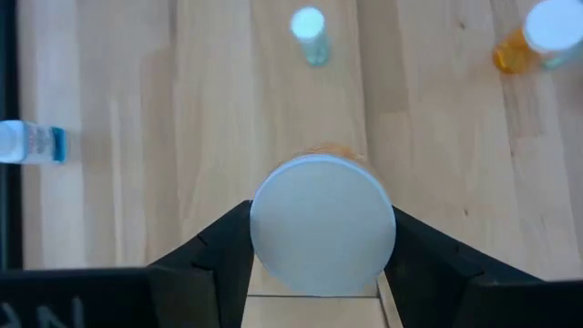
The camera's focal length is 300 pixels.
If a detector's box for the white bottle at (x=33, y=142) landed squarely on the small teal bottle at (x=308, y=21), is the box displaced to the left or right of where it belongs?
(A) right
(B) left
A
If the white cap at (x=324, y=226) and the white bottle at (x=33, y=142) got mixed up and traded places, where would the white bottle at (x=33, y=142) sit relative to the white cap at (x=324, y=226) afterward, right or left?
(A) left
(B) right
B
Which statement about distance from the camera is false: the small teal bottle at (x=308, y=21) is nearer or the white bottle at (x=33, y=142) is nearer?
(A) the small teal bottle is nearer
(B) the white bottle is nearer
B
